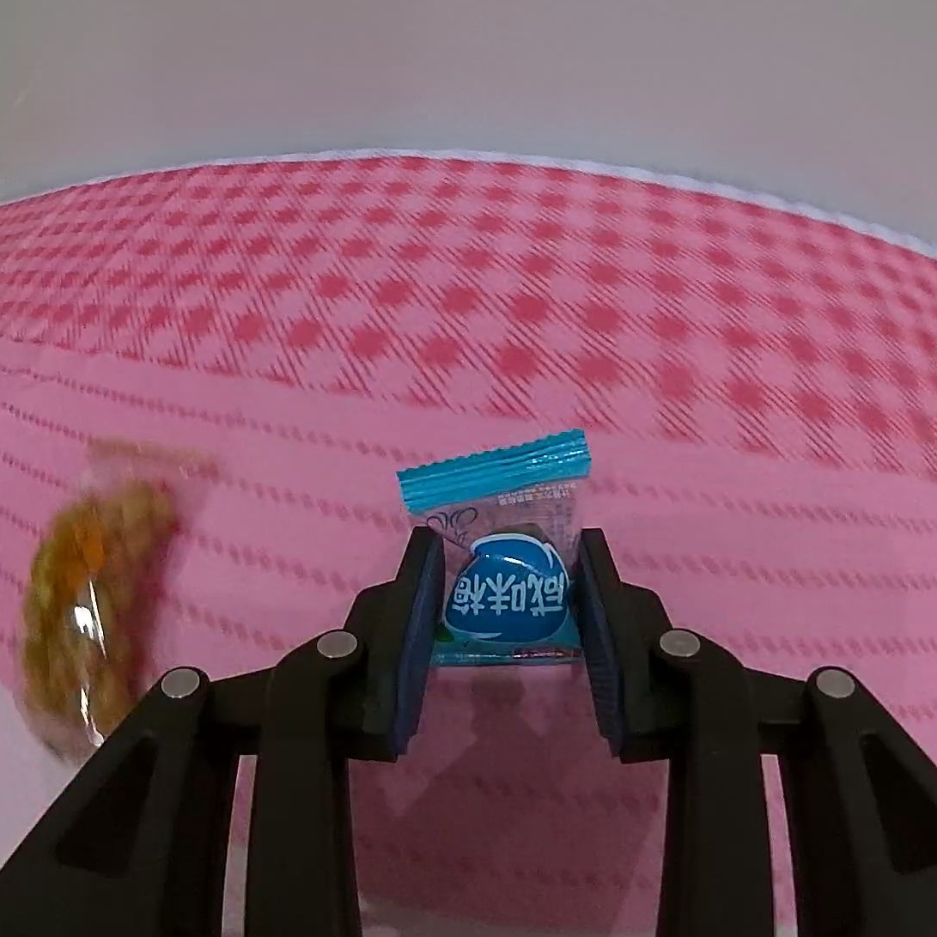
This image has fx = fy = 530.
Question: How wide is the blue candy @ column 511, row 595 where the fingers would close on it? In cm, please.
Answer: 2.2

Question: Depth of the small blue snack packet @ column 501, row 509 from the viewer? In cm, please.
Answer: 10.9

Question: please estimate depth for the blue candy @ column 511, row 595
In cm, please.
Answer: 9.7

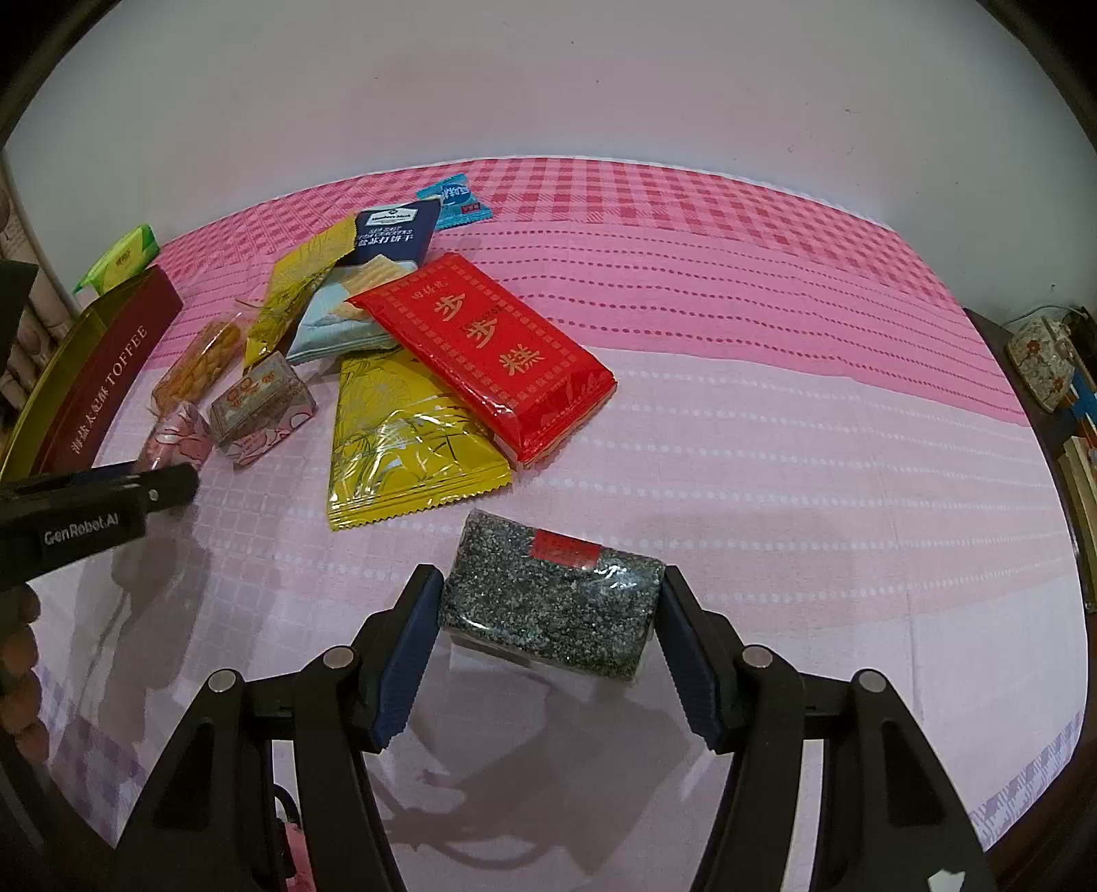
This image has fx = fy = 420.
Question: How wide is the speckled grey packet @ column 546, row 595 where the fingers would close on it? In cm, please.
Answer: 3.4

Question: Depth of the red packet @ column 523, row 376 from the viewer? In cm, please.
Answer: 15.5

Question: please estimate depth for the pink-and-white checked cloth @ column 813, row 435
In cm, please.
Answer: 16.8

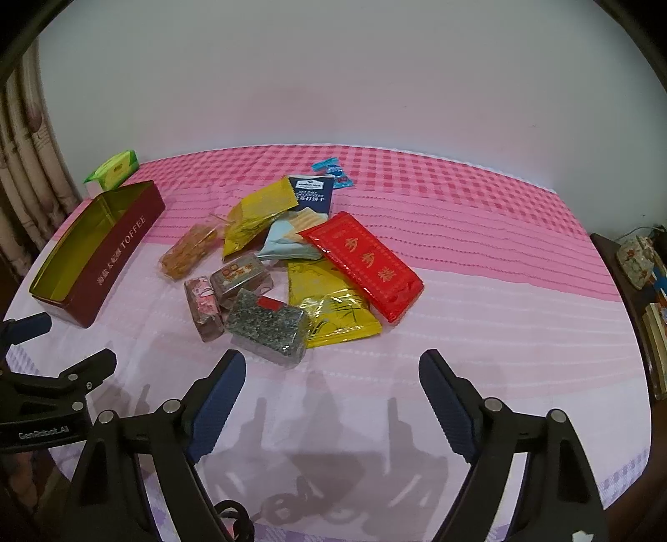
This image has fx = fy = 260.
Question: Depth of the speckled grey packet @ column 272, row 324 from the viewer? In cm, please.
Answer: 17.7

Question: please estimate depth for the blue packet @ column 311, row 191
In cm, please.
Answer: 26.2

